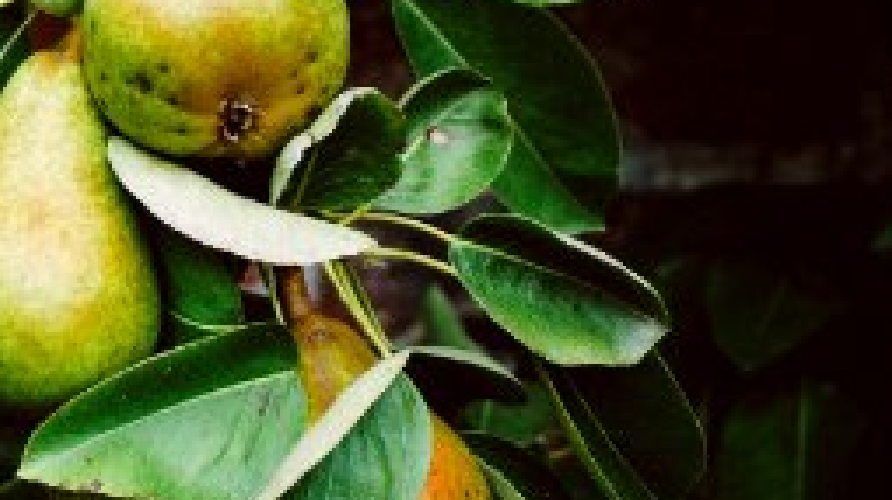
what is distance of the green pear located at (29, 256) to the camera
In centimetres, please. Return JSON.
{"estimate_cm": 66.5}
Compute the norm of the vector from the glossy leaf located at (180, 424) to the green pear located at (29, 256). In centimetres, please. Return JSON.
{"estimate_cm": 5.5}
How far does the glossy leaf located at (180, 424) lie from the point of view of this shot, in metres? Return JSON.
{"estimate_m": 0.654}
